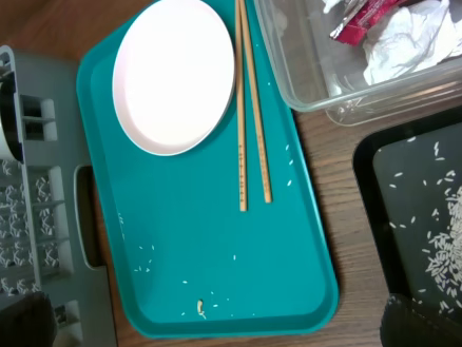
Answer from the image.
is the wooden chopstick located at <244, 31> on the gripper's right side
Yes or no?
yes
Determine the vertical component, in the gripper camera image, of the wooden chopstick located at <244, 31>'s offset from the gripper's pointing line. Report lengths in mm.
71 up
How far does the arm still need to advance before the fingertips are even with the wooden chopstick located at <244, 31>? Report lengths in mm. Just the number.
335
